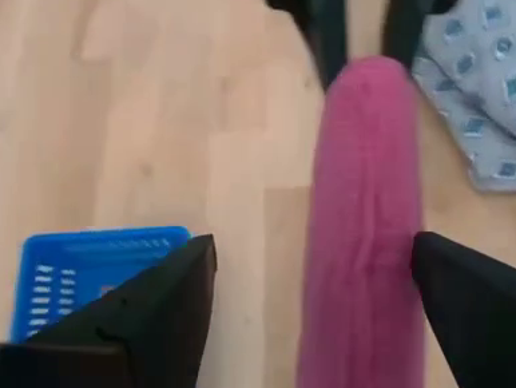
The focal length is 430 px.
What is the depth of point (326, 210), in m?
0.117
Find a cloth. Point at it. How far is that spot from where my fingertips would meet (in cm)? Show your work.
Where the fingertips would meet: pixel (316, 248), depth ≈ 11.0 cm
Cloth: pixel (360, 372), depth ≈ 10.4 cm
Ahead = object depth - fingertip depth = 10.4 - 11.0 = -0.6 cm
Right of the fingertips ≈ 1.0 cm
Down from the fingertips ≈ 2.9 cm
Straight-line distance = √(ahead² + right² + down²) = √((-0.6)² + 1.0² + 2.9²) = 3.1 cm
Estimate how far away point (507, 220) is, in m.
0.315
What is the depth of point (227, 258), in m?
0.324
